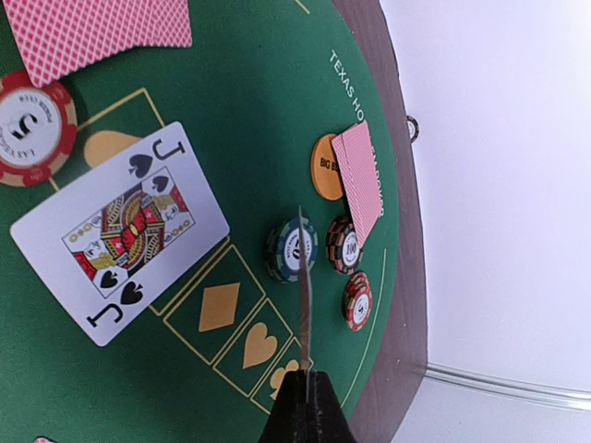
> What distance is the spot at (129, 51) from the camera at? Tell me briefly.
The spot at (129, 51) sits 0.108 m from the camera.
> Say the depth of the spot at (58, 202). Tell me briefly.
Relative to the camera, the spot at (58, 202) sits at a depth of 0.094 m.
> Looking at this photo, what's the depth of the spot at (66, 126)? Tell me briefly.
The estimated depth of the spot at (66, 126) from the camera is 0.086 m.
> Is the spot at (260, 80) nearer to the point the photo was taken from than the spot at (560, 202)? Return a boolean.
true
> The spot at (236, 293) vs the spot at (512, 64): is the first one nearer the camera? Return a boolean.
true
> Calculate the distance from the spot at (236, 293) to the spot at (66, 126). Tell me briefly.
As the crow flies, the spot at (236, 293) to the spot at (66, 126) is 0.120 m.
